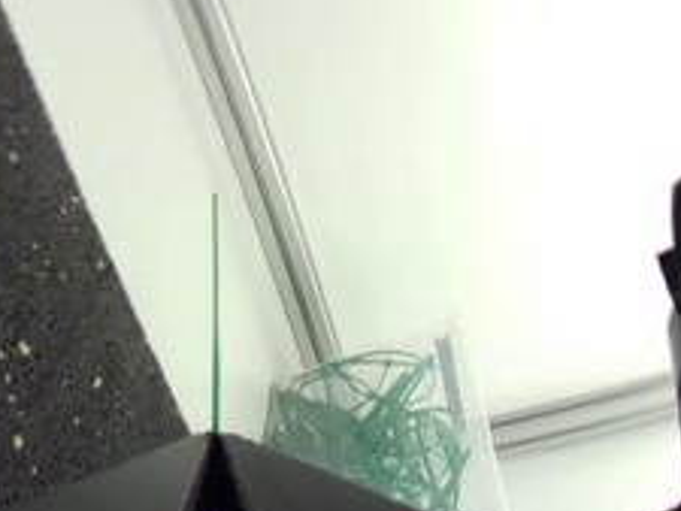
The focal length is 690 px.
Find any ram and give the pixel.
I can't find the ram in this picture.
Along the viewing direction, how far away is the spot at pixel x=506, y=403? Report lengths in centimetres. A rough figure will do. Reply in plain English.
Maybe 84 centimeters.
